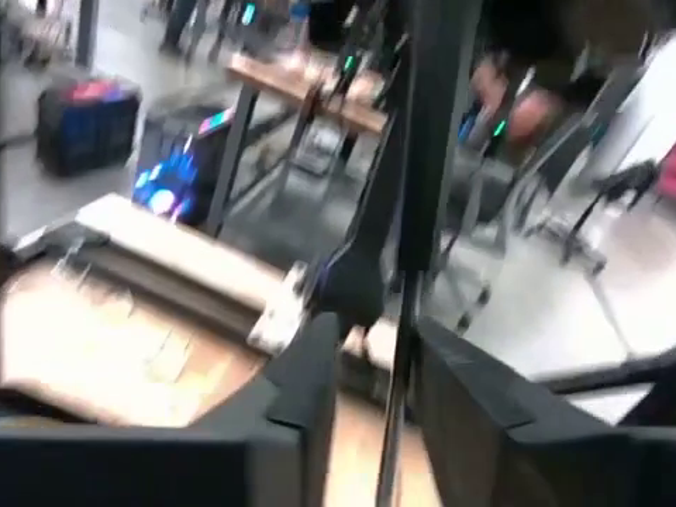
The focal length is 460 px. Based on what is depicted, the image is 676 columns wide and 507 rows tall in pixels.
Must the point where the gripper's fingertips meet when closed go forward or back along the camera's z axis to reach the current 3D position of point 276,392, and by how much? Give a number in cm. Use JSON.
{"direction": "back", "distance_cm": 4.3}

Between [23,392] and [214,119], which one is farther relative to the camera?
[214,119]

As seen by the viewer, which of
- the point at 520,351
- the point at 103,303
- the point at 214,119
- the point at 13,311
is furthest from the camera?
the point at 520,351

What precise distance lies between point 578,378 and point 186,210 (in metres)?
1.955

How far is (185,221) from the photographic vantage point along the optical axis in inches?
85.89

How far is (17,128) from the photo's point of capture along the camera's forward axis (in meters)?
2.632

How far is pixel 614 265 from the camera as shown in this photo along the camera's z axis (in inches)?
161.93

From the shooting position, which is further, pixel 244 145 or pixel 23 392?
pixel 244 145

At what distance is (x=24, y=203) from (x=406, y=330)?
2.497m

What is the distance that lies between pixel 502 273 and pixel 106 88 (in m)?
2.744

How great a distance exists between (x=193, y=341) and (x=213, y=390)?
7.8 centimetres

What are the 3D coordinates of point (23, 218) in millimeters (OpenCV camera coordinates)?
(-1401, -154, 2010)

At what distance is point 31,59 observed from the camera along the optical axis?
3.396 meters

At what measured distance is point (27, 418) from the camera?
409 millimetres

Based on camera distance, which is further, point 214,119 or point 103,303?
point 214,119

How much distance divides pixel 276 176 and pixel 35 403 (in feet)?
8.422

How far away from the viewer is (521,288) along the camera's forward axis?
319.4 cm

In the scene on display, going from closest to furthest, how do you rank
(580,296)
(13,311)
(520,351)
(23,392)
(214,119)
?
1. (23,392)
2. (13,311)
3. (214,119)
4. (520,351)
5. (580,296)

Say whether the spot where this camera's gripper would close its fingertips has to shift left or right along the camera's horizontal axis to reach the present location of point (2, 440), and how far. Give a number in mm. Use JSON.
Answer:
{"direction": "left", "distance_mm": 36}

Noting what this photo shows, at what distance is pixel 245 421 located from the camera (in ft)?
0.191

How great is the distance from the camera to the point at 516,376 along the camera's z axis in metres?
0.073

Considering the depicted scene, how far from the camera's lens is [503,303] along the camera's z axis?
114.39 inches

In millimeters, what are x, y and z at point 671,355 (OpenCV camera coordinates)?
(339, 104, 459)

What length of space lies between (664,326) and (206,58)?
463.9 centimetres

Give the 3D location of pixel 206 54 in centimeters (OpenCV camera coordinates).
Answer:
(-130.9, -197.9, 452.2)

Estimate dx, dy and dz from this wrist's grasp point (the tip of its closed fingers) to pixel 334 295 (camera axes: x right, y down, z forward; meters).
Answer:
(-0.014, 0.027, 0.403)

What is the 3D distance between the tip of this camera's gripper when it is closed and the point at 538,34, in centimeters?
11.5
